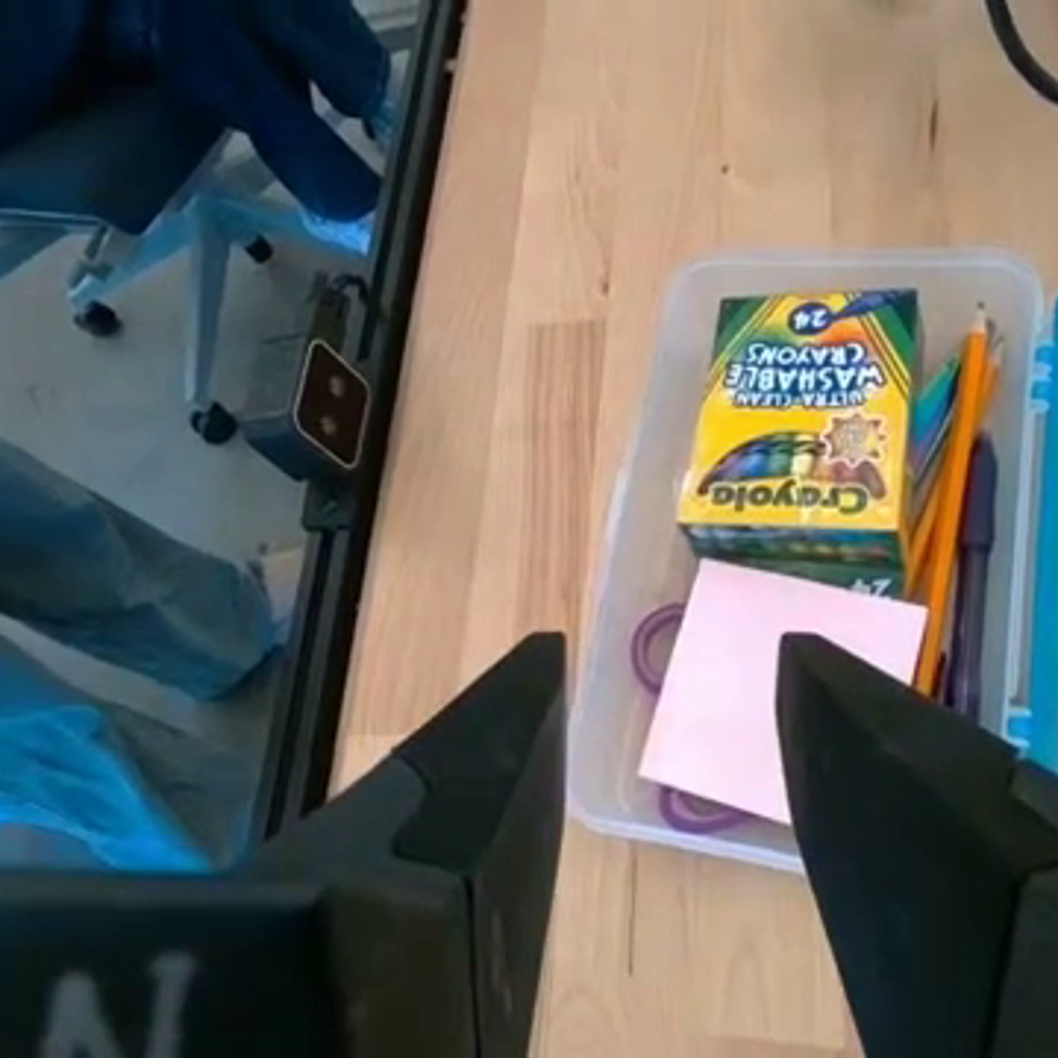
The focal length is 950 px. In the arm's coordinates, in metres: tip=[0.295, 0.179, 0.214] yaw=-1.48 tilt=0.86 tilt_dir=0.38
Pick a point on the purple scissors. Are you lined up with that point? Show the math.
Purple scissors: pixel (671, 653)
Spot straight below the gripper: (830, 882)
Offset right in the image ~ -0.043 m
Offset up in the image ~ 0.072 m
Image right, in the arm's axes = (cos(yaw), sin(yaw)) = (cos(-1.48), sin(-1.48)) = (0.091, -0.996)
Image up, in the arm's axes = (-sin(yaw), cos(yaw)) = (0.996, 0.091)
Move = offset right * image right + offset up * image up = -0.043 * (0.091, -0.996) + 0.072 * (0.996, 0.091) = (0.068, 0.049) m
Goal = tip + move = (0.295, 0.179) + (0.068, 0.049) = (0.363, 0.228) m
Length of the move = sqrt(0.068**2 + 0.049**2) = 0.084 m
Lined up (within 0.02 m)? 0.084 >= 0.02, so no
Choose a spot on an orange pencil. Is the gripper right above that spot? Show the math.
Orange pencil: pixel (959, 442)
Spot straight below the gripper: (830, 882)
Offset right in the image ~ 0.060 m
Offset up in the image ~ 0.138 m
Image right, in the arm's axes = (cos(yaw), sin(yaw)) = (cos(-1.48), sin(-1.48)) = (0.091, -0.996)
Image up, in the arm's axes = (-sin(yaw), cos(yaw)) = (0.996, 0.091)
Move = offset right * image right + offset up * image up = 0.060 * (0.091, -0.996) + 0.138 * (0.996, 0.091) = (0.143, -0.047) m
Goal = tip + move = (0.295, 0.179) + (0.143, -0.047) = (0.438, 0.132) m
Length of the move = sqrt(0.143**2 + (-0.047)**2) = 0.151 m
Lined up (within 0.02 m)? 0.151 >= 0.02, so no
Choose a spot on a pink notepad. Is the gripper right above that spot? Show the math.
Pink notepad: pixel (727, 683)
Spot straight below the gripper: (830, 882)
Offset right in the image ~ -0.025 m
Offset up in the image ~ 0.061 m
Image right, in the arm's axes = (cos(yaw), sin(yaw)) = (cos(-1.48), sin(-1.48)) = (0.091, -0.996)
Image up, in the arm's axes = (-sin(yaw), cos(yaw)) = (0.996, 0.091)
Move = offset right * image right + offset up * image up = -0.025 * (0.091, -0.996) + 0.061 * (0.996, 0.091) = (0.058, 0.030) m
Goal = tip + move = (0.295, 0.179) + (0.058, 0.030) = (0.353, 0.209) m
Length of the move = sqrt(0.058**2 + 0.030**2) = 0.065 m
Lined up (within 0.02 m)? 0.065 >= 0.02, so no
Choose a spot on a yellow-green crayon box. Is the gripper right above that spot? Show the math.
Yellow-green crayon box: pixel (803, 418)
Spot straight below the gripper: (830, 882)
Offset right in the image ~ 0.010 m, ignoring height (the point only appears left of the landing spot because of the viewpoint)
Offset up in the image ~ 0.143 m
Image right, in the arm's axes = (cos(yaw), sin(yaw)) = (cos(-1.48), sin(-1.48)) = (0.091, -0.996)
Image up, in the arm's axes = (-sin(yaw), cos(yaw)) = (0.996, 0.091)
Move = offset right * image right + offset up * image up = 0.010 * (0.091, -0.996) + 0.143 * (0.996, 0.091) = (0.143, 0.003) m
Goal = tip + move = (0.295, 0.179) + (0.143, 0.003) = (0.438, 0.182) m
Length of the move = sqrt(0.143**2 + 0.003**2) = 0.143 m
Lined up (within 0.02 m)? 0.143 >= 0.02, so no
